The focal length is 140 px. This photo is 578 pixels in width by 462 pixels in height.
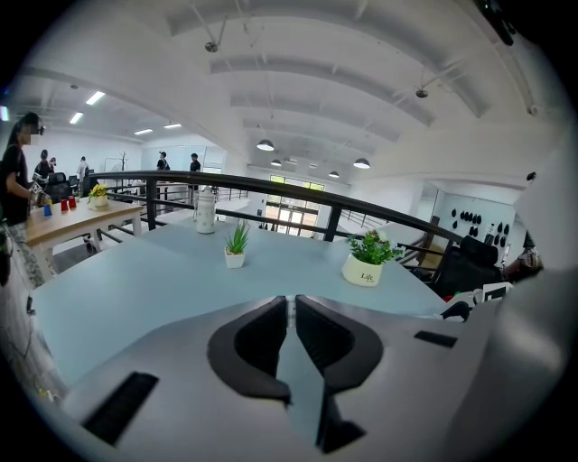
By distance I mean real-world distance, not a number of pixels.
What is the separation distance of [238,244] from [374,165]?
5.71 metres

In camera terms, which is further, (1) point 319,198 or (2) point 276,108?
(2) point 276,108

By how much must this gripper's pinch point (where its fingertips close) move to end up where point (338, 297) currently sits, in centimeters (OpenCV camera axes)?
(11.5, 11.8, 21.0)

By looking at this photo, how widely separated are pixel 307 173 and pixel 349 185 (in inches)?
78.92

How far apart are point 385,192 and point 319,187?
281.2cm

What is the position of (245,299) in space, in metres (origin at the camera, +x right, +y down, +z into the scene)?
(-0.095, 0.144, 0.262)

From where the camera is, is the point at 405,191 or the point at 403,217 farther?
the point at 405,191

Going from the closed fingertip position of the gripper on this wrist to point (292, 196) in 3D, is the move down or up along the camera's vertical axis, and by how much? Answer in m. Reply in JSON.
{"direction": "up", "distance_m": 0.254}

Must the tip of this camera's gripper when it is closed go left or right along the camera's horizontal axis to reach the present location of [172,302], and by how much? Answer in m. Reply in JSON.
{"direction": "left", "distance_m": 0.231}

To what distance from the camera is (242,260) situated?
358 mm

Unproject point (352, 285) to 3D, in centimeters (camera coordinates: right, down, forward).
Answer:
(19.0, 16.8, 38.0)

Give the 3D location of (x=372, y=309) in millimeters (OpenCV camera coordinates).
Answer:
(208, 199, 288)

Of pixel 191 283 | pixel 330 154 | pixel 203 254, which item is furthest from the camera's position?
pixel 330 154

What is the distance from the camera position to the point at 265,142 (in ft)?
11.38

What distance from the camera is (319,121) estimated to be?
3445mm

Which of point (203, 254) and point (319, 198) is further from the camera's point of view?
point (319, 198)

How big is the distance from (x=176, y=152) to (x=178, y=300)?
18.707ft

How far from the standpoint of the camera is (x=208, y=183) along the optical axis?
0.74 m

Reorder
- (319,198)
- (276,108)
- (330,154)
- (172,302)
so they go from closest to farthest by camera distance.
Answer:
(172,302) < (319,198) < (276,108) < (330,154)

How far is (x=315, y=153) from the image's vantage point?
504.7cm

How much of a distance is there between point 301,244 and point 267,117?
4.79 meters

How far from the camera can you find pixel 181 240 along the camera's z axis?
0.42 m

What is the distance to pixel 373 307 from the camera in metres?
0.29

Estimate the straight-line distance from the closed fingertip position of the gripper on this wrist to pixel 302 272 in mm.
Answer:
305

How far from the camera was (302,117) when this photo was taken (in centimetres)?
341.5

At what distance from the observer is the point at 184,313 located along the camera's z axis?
7.29 inches

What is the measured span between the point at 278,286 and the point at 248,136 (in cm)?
600.1
